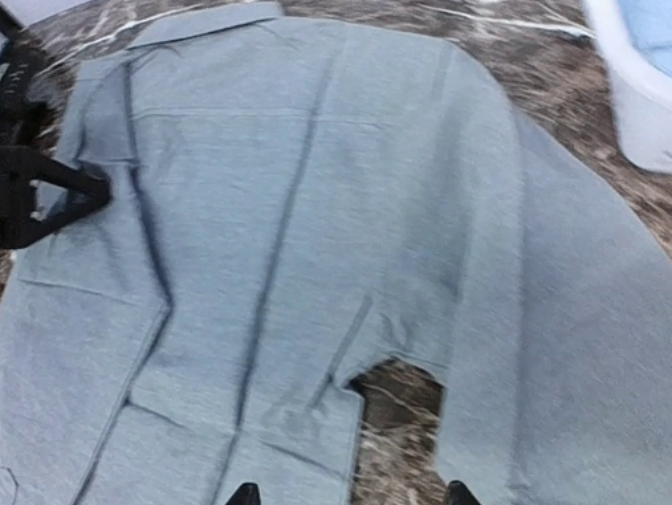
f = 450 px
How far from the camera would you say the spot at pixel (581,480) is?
6.9 inches.

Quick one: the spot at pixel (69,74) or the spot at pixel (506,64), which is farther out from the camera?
The spot at pixel (69,74).

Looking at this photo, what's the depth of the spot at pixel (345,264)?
9.7 inches.

